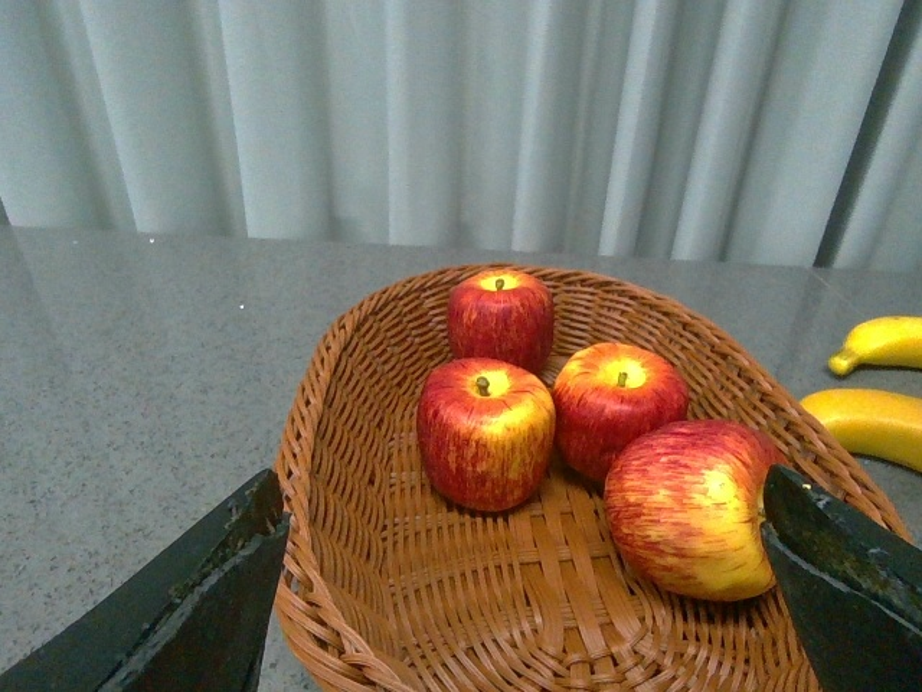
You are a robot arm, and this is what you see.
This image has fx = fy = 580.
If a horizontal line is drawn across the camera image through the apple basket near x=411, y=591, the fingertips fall above it.
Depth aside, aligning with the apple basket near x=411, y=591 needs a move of 30 mm to the left and 142 mm down.
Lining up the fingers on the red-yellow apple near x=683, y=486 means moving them 76 mm to the right and 82 mm down.
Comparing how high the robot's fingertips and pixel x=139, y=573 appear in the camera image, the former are higher.
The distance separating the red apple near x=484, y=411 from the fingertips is 161 mm.
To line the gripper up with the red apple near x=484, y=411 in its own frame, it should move 2 mm to the right and 84 mm down.
